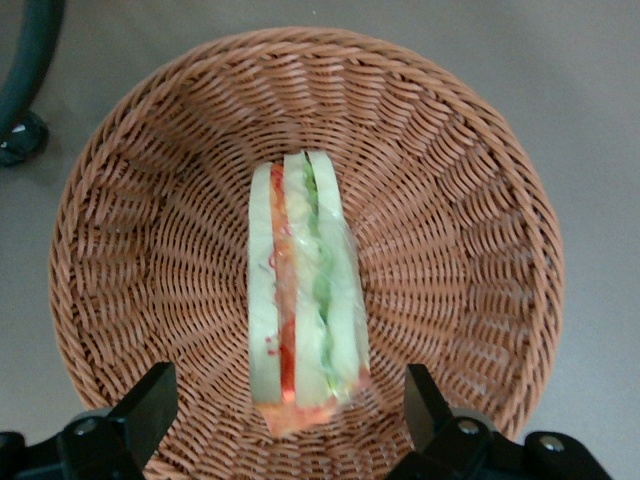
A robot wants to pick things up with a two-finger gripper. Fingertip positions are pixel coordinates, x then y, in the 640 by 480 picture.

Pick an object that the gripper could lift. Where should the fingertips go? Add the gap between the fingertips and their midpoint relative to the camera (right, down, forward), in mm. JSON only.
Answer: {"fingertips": [[234, 293], [380, 270]], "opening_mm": 71, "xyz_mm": [-8, 18, 184]}

